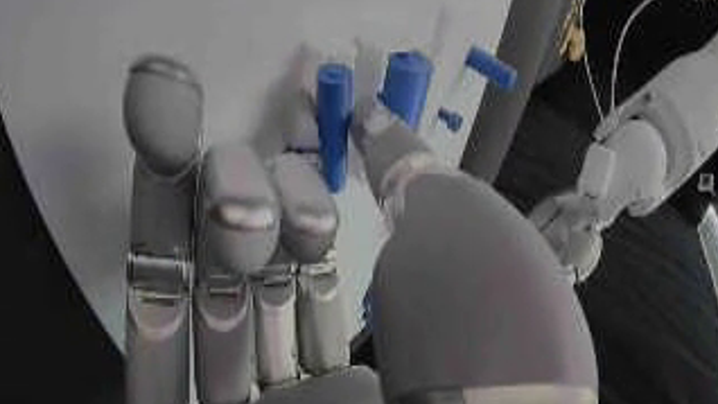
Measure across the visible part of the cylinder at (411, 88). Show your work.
Physical size: about 2.3 cm
Edge pixels: (384, 81), (428, 93)
Size in the image = sqrt((428 - 384)^2 + (93 - 81)^2) = 46 px
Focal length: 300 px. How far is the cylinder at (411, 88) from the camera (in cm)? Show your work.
Depth = focal length * physical size / size in the image = 300 * 2.3 / 46 = 15.0 cm
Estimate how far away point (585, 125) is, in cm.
223.7
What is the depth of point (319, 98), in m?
0.129
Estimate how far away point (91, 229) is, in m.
0.089
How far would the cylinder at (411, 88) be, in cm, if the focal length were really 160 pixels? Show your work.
Depth = focal length * physical size / size in the image = 160 * 2.3 / 46 = 8.0 cm
